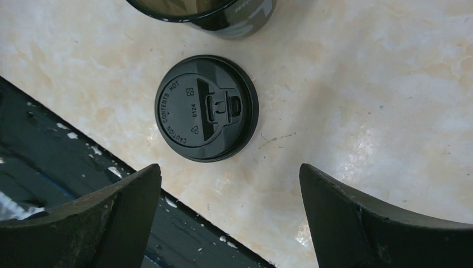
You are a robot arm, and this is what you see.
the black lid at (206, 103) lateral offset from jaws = 20 mm to the left
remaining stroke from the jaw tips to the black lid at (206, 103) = 62 mm
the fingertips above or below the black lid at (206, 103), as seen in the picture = below
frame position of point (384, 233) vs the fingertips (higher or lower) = lower
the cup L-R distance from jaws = 2 mm to the right
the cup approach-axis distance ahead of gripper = 45 mm
